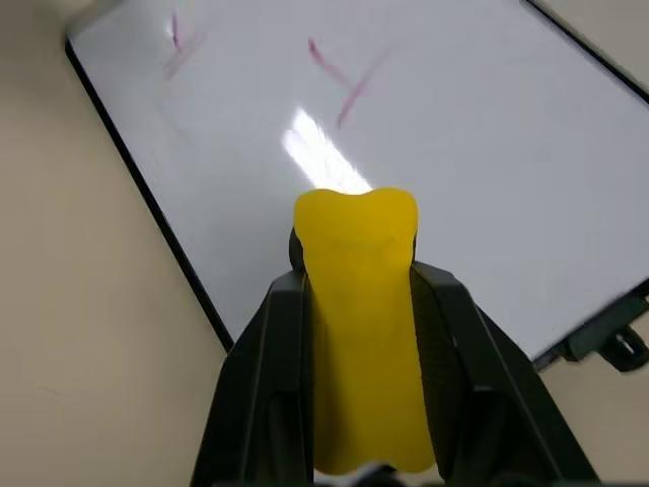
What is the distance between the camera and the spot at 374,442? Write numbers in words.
Three inches.

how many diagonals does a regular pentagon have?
a regular pentagon has five diagonals.

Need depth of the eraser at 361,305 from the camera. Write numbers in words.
Four inches.

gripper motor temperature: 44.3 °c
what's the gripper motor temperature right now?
the gripper motor is at 44.3 °c.

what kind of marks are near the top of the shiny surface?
there are a few smudgy pinkish-red strokes, some of them faded.

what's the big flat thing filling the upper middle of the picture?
it's a whiteboard with a dark edge.

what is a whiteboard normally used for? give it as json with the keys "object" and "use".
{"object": "whiteboard", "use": "writing and drawing with dry-erase markers"}

